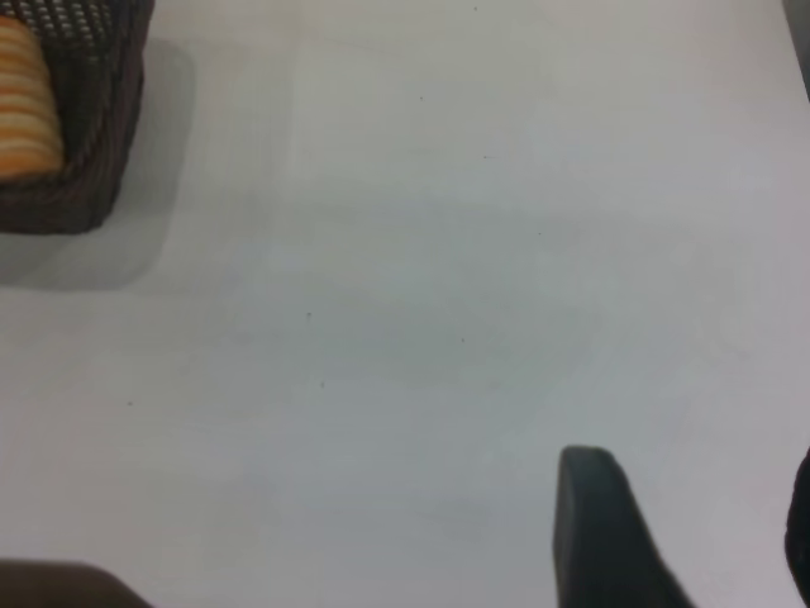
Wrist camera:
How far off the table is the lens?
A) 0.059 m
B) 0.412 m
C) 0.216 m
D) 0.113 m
B) 0.412 m
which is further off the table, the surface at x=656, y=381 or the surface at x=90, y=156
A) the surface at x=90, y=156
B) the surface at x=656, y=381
A) the surface at x=90, y=156
